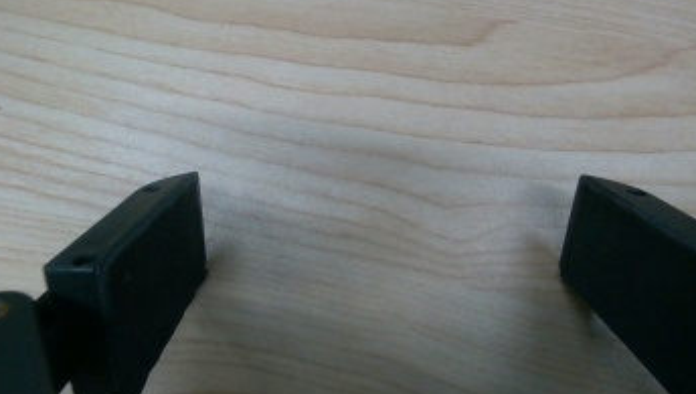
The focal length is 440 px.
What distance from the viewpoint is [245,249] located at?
4.06 inches

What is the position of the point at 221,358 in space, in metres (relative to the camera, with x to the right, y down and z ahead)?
(-0.027, 0.034, 0.093)

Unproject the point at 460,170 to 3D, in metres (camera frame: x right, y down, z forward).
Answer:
(0.029, -0.007, 0.113)

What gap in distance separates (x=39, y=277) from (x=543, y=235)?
117 millimetres

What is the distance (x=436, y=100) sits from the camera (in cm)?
12.2

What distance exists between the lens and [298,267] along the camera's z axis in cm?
10.1

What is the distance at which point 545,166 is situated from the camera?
0.113m

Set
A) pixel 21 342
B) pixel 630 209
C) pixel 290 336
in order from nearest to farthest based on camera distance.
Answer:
pixel 21 342, pixel 630 209, pixel 290 336

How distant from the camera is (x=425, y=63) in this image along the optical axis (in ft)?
0.418

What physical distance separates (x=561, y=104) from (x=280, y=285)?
0.090 metres

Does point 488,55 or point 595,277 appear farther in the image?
point 488,55

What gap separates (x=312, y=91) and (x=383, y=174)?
0.106ft

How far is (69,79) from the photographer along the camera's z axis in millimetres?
123

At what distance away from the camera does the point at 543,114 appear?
12.0cm

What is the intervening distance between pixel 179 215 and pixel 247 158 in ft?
0.124

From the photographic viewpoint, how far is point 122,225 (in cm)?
6.7

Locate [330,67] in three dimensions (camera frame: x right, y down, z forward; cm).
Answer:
(-0.5, -3.8, 12.6)

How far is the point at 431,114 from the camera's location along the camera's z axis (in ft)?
0.393

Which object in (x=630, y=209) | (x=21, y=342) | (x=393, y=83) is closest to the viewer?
(x=21, y=342)

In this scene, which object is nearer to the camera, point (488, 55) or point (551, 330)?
point (551, 330)

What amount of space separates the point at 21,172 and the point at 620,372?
14.8 cm

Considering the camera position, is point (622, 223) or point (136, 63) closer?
point (622, 223)

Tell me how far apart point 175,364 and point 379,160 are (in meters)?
0.066
